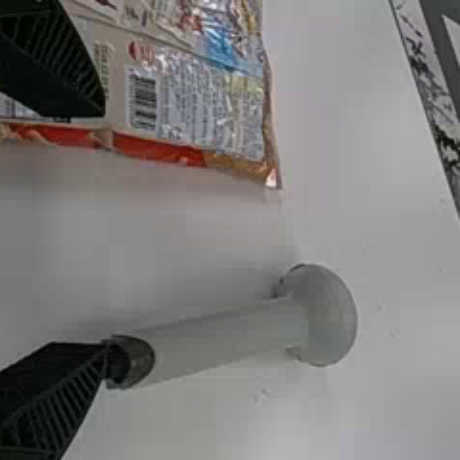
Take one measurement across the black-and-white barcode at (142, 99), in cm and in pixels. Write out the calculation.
True span ≈ 3.2 cm
Edges: (142, 75), (144, 128)
Span in pixels = √((144 − 142)² + (128 − 75)²) = 53 px
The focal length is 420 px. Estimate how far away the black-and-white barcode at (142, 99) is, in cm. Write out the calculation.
Depth = focal length × true span / span in pixels = 420 × 3.2 / 53 = 25.4 cm
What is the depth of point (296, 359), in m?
0.318
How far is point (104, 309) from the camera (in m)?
0.242
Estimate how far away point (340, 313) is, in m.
0.256
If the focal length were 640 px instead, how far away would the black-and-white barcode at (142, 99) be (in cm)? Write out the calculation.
Depth = focal length × true span / span in pixels = 640 × 3.2 / 53 = 38.6 cm
